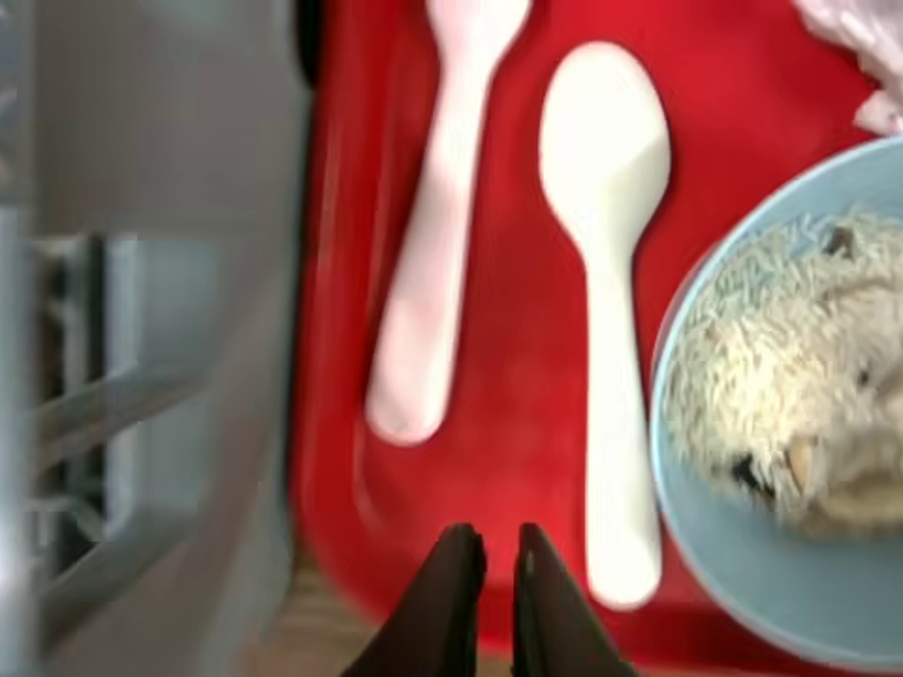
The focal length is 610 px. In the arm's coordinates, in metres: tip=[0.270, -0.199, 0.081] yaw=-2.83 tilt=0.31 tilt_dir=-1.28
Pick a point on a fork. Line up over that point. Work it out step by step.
Fork: at (439, 226)
Going straight down, the gripper lands at: (495, 412)
Gap right in the image ≈ -0.016 m
Gap up in the image ≈ 0.052 m
Image right, in the arm's axes = (cos(yaw), sin(yaw)) = (cos(-2.83), sin(-2.83)) = (-0.952, -0.307)
Image up, in the arm's axes = (-sin(yaw), cos(yaw)) = (0.307, -0.952)
Move = gap right * image right + gap up * image up = -0.016 * (-0.952, -0.307) + 0.052 * (0.307, -0.952) = (0.031, -0.045) m
Goal = tip + move = (0.270, -0.199) + (0.031, -0.045) = (0.301, -0.244) m
Length of the move = sqrt(0.031^2 + (-0.045)^2) = 0.055 m
Lined up already (within 0.02 m)? 0.055 >= 0.02, so no
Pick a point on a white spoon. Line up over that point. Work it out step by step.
White spoon: at (610, 283)
Going straight down, the gripper lands at: (495, 412)
Gap right in the image ≈ 0.032 m
Gap up in the image ≈ 0.038 m
Image right, in the arm's axes = (cos(yaw), sin(yaw)) = (cos(-2.83), sin(-2.83)) = (-0.952, -0.307)
Image up, in the arm's axes = (-sin(yaw), cos(yaw)) = (0.307, -0.952)
Move = gap right * image right + gap up * image up = 0.032 * (-0.952, -0.307) + 0.038 * (0.307, -0.952) = (-0.019, -0.046) m
Goal = tip + move = (0.270, -0.199) + (-0.019, -0.046) = (0.251, -0.245) m
Length of the move = sqrt((-0.019)^2 + (-0.046)^2) = 0.050 m
Lined up already (within 0.02 m)? 0.050 >= 0.02, so no
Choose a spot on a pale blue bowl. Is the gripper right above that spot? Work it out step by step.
Pale blue bowl: at (875, 377)
Going straight down, the gripper lands at: (495, 412)
Gap right in the image ≈ 0.100 m
Gap up in the image ≈ 0.014 m
Image right, in the arm's axes = (cos(yaw), sin(yaw)) = (cos(-2.83), sin(-2.83)) = (-0.952, -0.307)
Image up, in the arm's axes = (-sin(yaw), cos(yaw)) = (0.307, -0.952)
Move = gap right * image right + gap up * image up = 0.100 * (-0.952, -0.307) + 0.014 * (0.307, -0.952) = (-0.091, -0.044) m
Goal = tip + move = (0.270, -0.199) + (-0.091, -0.044) = (0.179, -0.243) m
Length of the move = sqrt((-0.091)^2 + (-0.044)^2) = 0.101 m
Lined up (within 0.02 m)? 0.101 >= 0.02, so no
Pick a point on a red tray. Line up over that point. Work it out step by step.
Red tray: at (518, 113)
Going straight down, the gripper lands at: (495, 412)
Gap right in the image ≈ 0.005 m
Gap up in the image ≈ 0.082 m
Image right, in the arm's axes = (cos(yaw), sin(yaw)) = (cos(-2.83), sin(-2.83)) = (-0.952, -0.307)
Image up, in the arm's axes = (-sin(yaw), cos(yaw)) = (0.307, -0.952)
Move = gap right * image right + gap up * image up = 0.005 * (-0.952, -0.307) + 0.082 * (0.307, -0.952) = (0.020, -0.080) m
Goal = tip + move = (0.270, -0.199) + (0.020, -0.080) = (0.290, -0.279) m
Length of the move = sqrt(0.020^2 + (-0.080)^2) = 0.082 m
Lined up already (within 0.02 m)? 0.082 >= 0.02, so no
